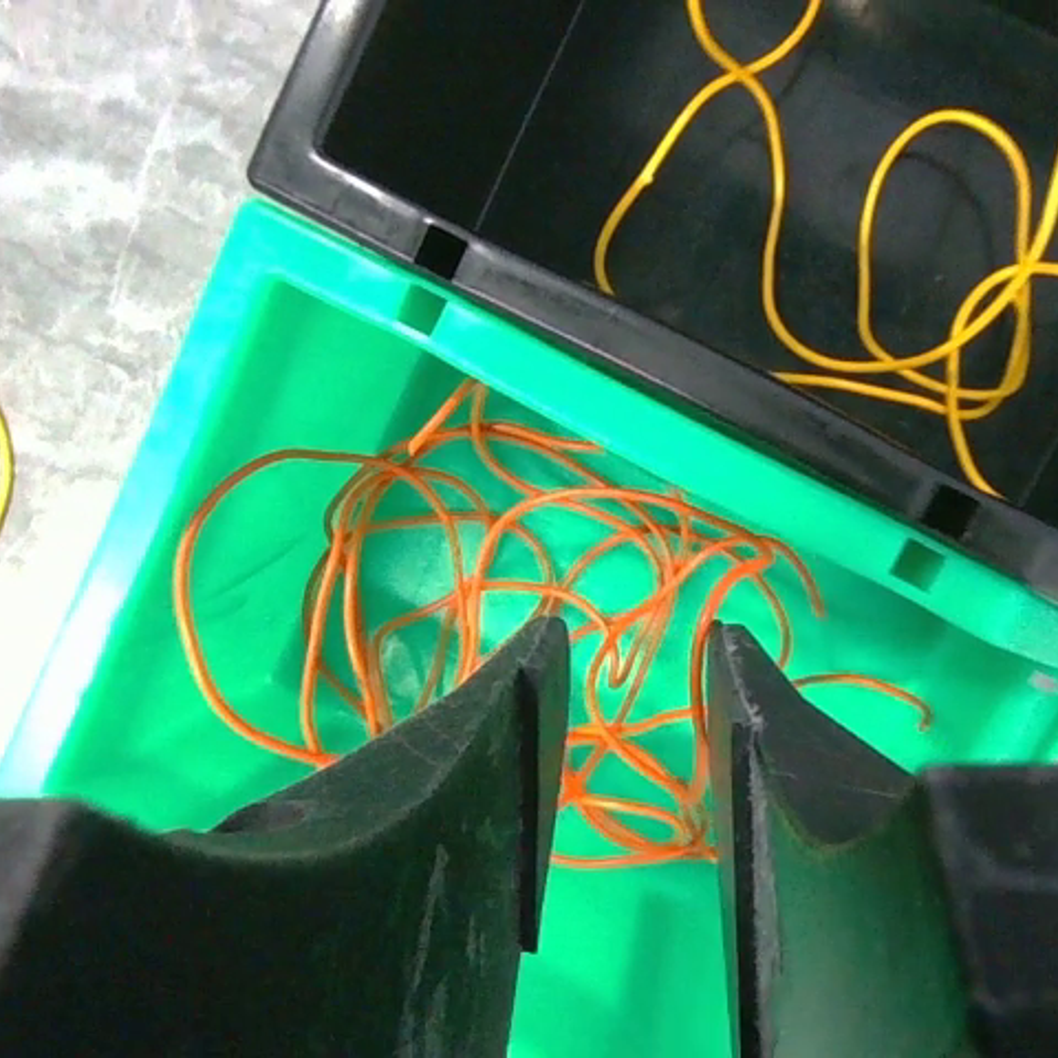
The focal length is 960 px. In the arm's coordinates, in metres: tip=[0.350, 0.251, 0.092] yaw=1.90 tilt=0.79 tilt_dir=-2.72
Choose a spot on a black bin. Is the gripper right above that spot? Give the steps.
Black bin: pixel (472, 120)
Going straight down, the gripper lands at: (684, 575)
Error right in the image ≈ -0.042 m
Error up in the image ≈ 0.098 m
Image right, in the arm's axes = (cos(yaw), sin(yaw)) = (cos(1.90), sin(1.90)) = (-0.323, 0.946)
Image up, in the arm's axes = (-sin(yaw), cos(yaw)) = (-0.946, -0.323)
Move = error right * image right + error up * image up = -0.042 * (-0.323, 0.946) + 0.098 * (-0.946, -0.323) = (-0.079, -0.071) m
Goal = tip + move = (0.350, 0.251) + (-0.079, -0.071) = (0.271, 0.180) m
Length of the move = sqrt((-0.079)^2 + (-0.071)^2) = 0.106 m
Lined up (within 0.02 m)? 0.106 >= 0.02, so no
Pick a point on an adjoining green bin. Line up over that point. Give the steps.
Adjoining green bin: pixel (329, 347)
Going straight down, the gripper lands at: (684, 575)
Error right in the image ≈ -0.063 m
Error up in the image ≈ 0.050 m
Image right, in the arm's axes = (cos(yaw), sin(yaw)) = (cos(1.90), sin(1.90)) = (-0.323, 0.946)
Image up, in the arm's axes = (-sin(yaw), cos(yaw)) = (-0.946, -0.323)
Move = error right * image right + error up * image up = -0.063 * (-0.323, 0.946) + 0.050 * (-0.946, -0.323) = (-0.027, -0.076) m
Goal = tip + move = (0.350, 0.251) + (-0.027, -0.076) = (0.323, 0.175) m
Length of the move = sqrt((-0.027)^2 + (-0.076)^2) = 0.081 m
Lined up before the move (within 0.02 m)? 0.081 >= 0.02, so no
